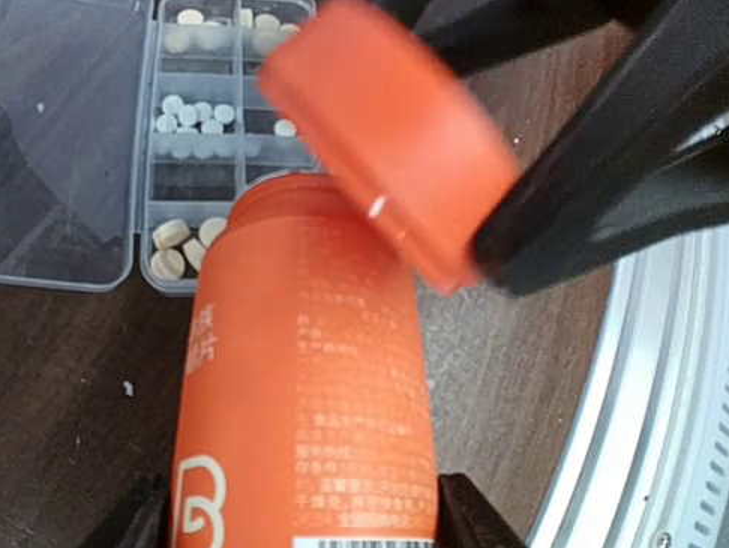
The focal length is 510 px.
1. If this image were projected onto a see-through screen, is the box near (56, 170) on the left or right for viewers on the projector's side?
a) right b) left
b
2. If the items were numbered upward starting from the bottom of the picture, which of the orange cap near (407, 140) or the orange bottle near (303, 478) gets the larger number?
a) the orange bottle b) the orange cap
b
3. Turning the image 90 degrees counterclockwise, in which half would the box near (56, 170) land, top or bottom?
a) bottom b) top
a
